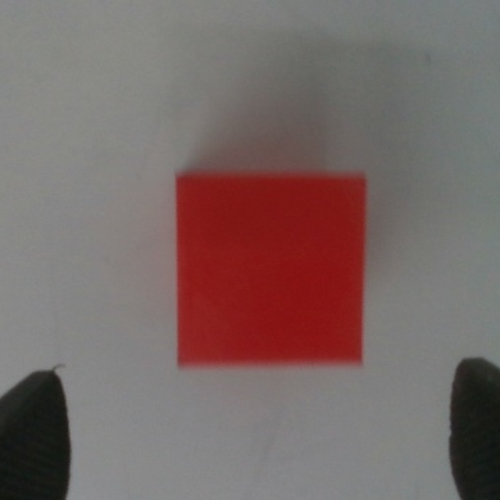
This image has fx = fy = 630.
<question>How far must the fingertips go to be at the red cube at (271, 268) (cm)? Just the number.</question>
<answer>5.0</answer>
